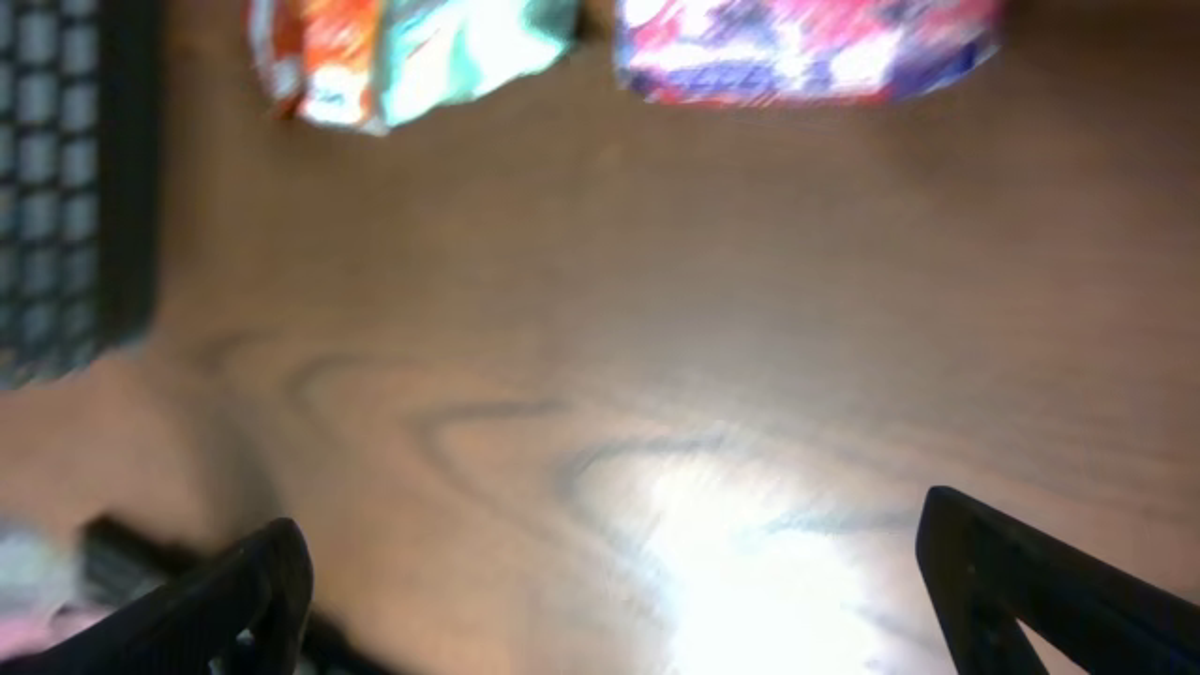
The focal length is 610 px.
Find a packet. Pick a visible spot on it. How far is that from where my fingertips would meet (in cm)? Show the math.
Where the fingertips would meet: at (593, 558), depth ≈ 9.5 cm
Packet: at (726, 53), depth ≈ 21.1 cm
Ahead = object depth − fingertip depth = 21.1 − 9.5 = 11.6 cm
Right of the fingertips ≈ 4.6 cm
Down from the fingertips ≈ -13.3 cm
Distance = √(ahead² + right² + down²) = √(11.6² + 4.6² + (-13.3)²) = 18.2 cm
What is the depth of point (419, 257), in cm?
34.9
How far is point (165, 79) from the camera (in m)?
0.44
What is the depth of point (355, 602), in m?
0.40
